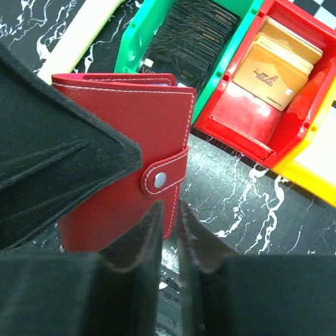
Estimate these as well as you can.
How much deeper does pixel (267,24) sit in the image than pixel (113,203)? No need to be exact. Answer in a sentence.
The range offset of pixel (267,24) beyond pixel (113,203) is 21 centimetres.
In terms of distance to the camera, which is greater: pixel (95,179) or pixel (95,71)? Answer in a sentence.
Out of pixel (95,179) and pixel (95,71), the one further from the camera is pixel (95,71).
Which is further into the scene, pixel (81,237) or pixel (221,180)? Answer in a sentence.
Between pixel (81,237) and pixel (221,180), the greater distance from the camera belongs to pixel (221,180).
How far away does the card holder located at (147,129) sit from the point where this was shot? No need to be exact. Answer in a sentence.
Relative to the camera, the card holder located at (147,129) sits at a depth of 14 centimetres.
